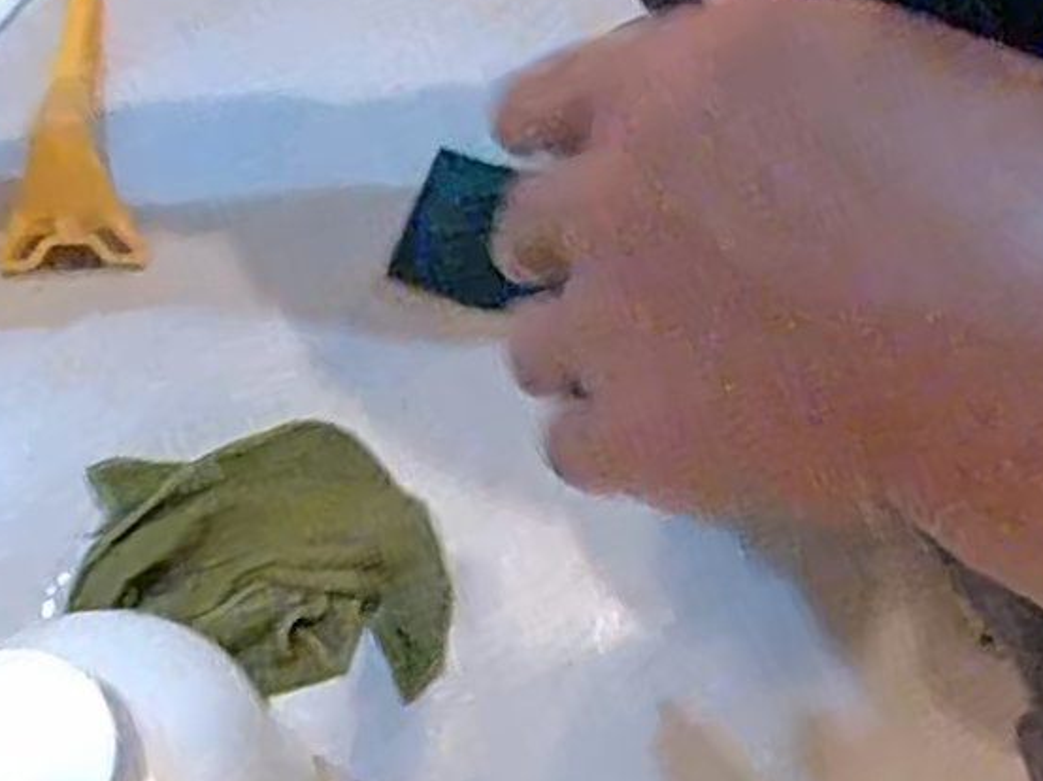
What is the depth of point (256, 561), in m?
0.470
